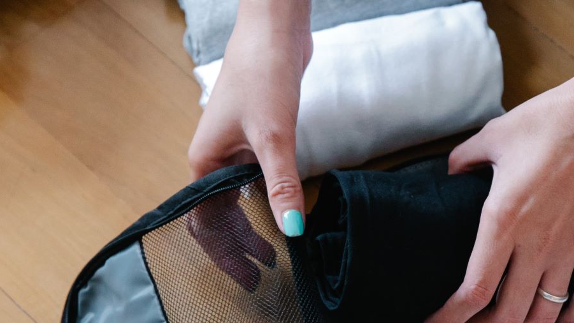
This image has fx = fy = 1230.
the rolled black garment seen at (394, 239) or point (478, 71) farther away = point (478, 71)
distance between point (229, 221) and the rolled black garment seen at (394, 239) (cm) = 10.2
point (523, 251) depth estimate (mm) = 733
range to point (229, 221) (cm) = 75.1
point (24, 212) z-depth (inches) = 33.9
